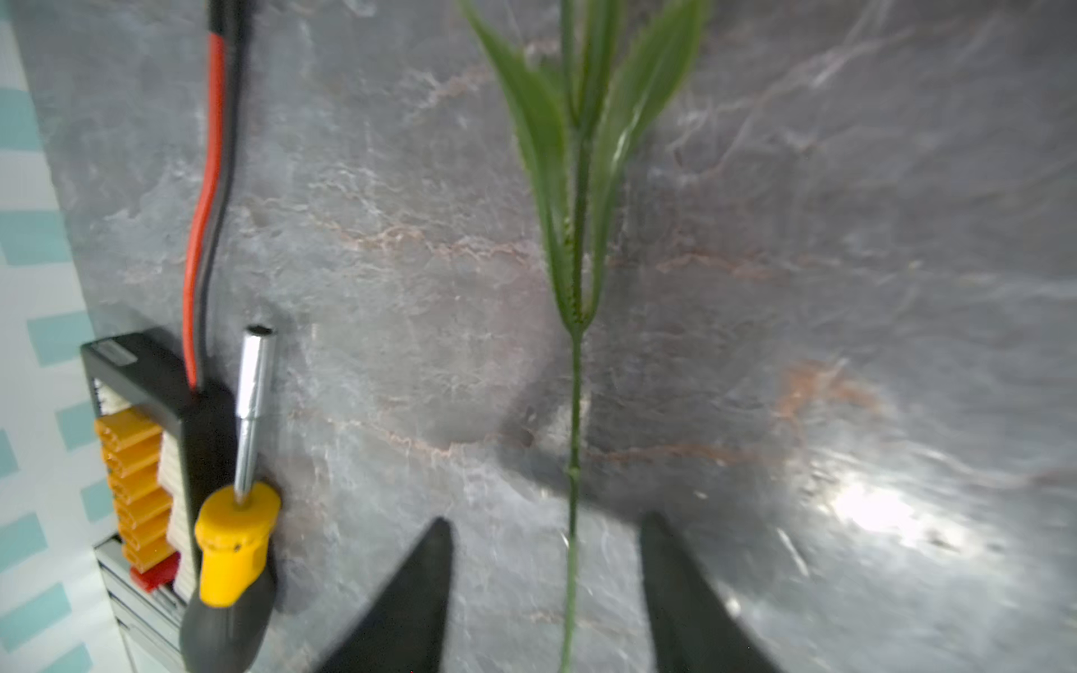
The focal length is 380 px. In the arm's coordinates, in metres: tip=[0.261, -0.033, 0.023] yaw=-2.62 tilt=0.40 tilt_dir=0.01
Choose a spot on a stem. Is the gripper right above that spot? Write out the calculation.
Stem: pixel (578, 335)
Going straight down, the gripper lands at: (559, 504)
Error right in the picture ≈ 0.005 m
Error up in the picture ≈ 0.048 m
Picture right, in the arm's axes = (cos(yaw), sin(yaw)) = (cos(-2.62), sin(-2.62)) = (-0.867, -0.498)
Picture up, in the arm's axes = (-sin(yaw), cos(yaw)) = (0.498, -0.867)
Move = error right * picture right + error up * picture up = 0.005 * (-0.867, -0.498) + 0.048 * (0.498, -0.867) = (0.020, -0.044) m
Target = tip + move = (0.261, -0.033) + (0.020, -0.044) = (0.281, -0.077) m
Distance to move = sqrt(0.020^2 + (-0.044)^2) = 0.048 m
Lined up (within 0.02 m)? 0.048 >= 0.02, so no
